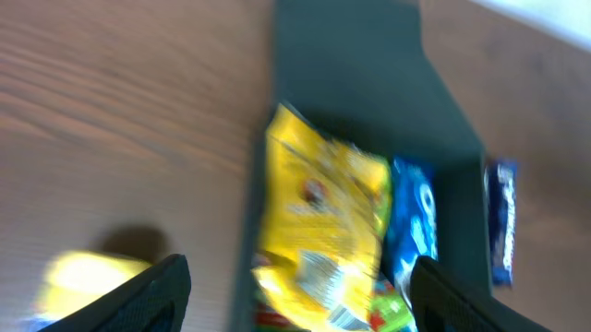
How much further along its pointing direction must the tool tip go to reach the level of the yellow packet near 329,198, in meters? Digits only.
0.108
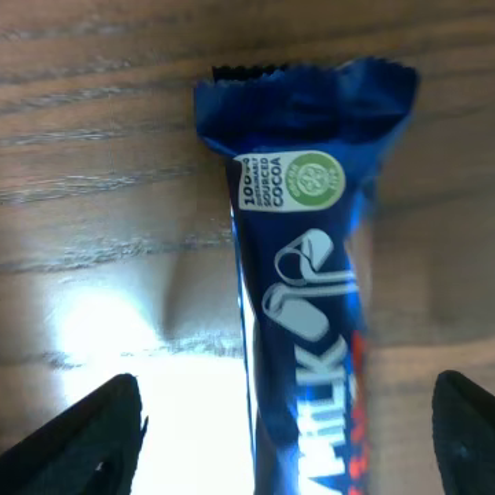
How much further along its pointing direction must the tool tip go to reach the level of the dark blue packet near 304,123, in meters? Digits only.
0.007
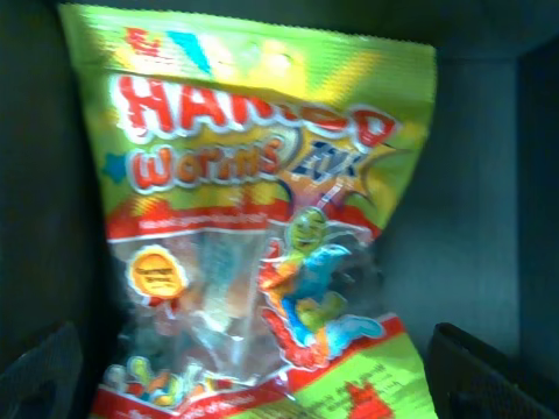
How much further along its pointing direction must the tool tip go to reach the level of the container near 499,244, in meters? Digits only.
0.079
